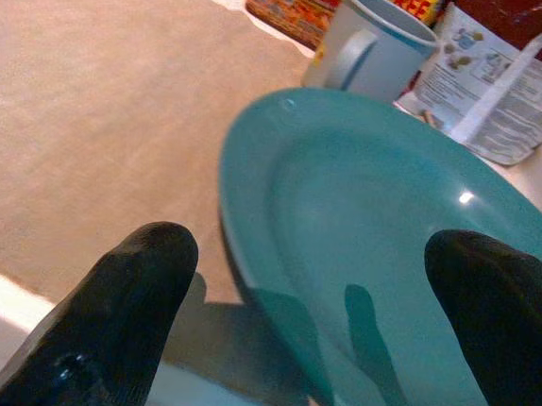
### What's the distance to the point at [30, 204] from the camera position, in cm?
15.2 centimeters

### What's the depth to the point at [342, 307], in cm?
16.1 centimeters

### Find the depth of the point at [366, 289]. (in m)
0.174 meters

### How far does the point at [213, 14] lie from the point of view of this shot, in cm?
34.5 centimeters

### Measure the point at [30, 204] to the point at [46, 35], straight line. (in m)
0.130 meters

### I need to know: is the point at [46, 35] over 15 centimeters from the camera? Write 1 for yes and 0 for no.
1

